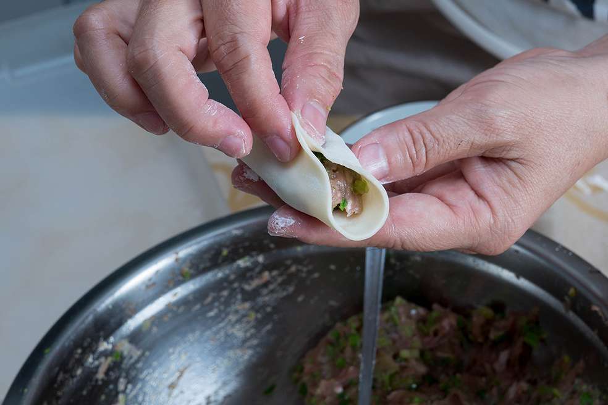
Looking at this photo, what's the depth of the dumpling wrapper near (316,183), in centimetres? Round it.
Answer:
45 cm.
